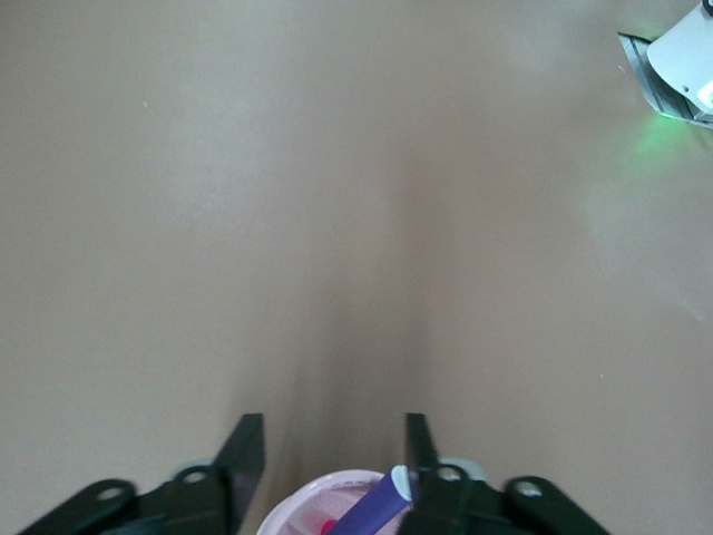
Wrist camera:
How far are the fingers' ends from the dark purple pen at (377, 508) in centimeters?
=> 5 cm away.
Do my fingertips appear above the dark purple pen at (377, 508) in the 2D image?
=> Yes.
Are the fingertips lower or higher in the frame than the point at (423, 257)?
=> The fingertips are lower in the frame.
